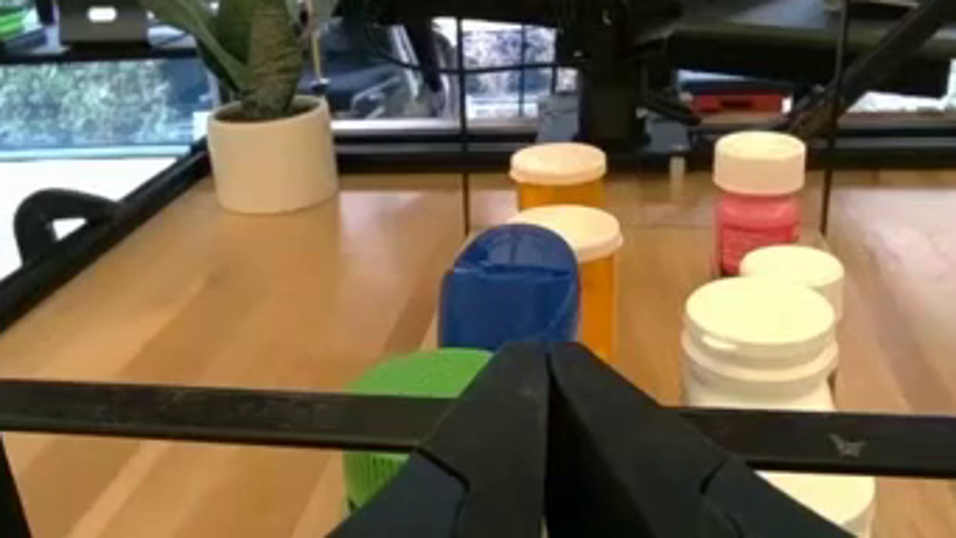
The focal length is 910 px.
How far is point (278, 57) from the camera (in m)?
0.699
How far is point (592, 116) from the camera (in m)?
0.763
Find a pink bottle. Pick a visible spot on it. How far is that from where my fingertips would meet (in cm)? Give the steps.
Where the fingertips would meet: at (546, 385), depth ~ 11.0 cm
Pink bottle: at (755, 152), depth ~ 41.5 cm
Ahead = object depth - fingertip depth = 41.5 - 11.0 = 30.5 cm
Right of the fingertips ~ 12.4 cm
Down from the fingertips ~ -5.3 cm
Distance = sqrt(ahead**2 + right**2 + down**2) = sqrt(30.5**2 + 12.4**2 + (-5.3)**2) = 33.3 cm
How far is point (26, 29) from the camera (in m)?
2.267
